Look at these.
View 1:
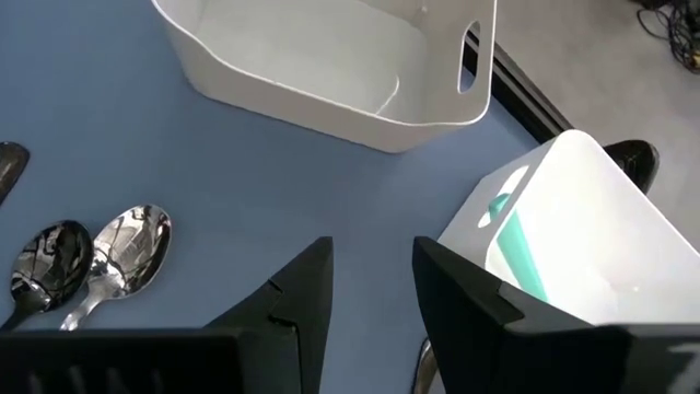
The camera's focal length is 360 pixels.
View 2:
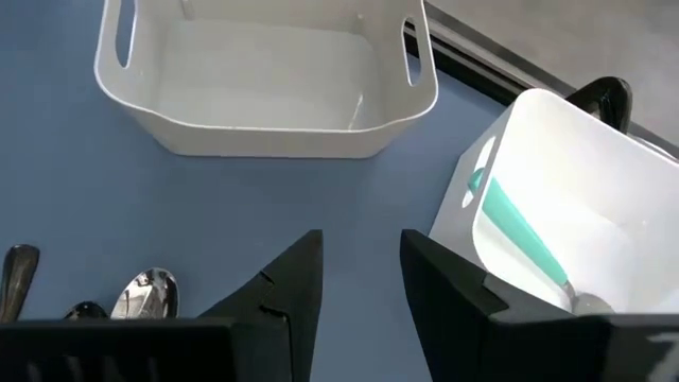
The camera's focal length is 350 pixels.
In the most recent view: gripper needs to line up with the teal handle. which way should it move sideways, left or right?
right
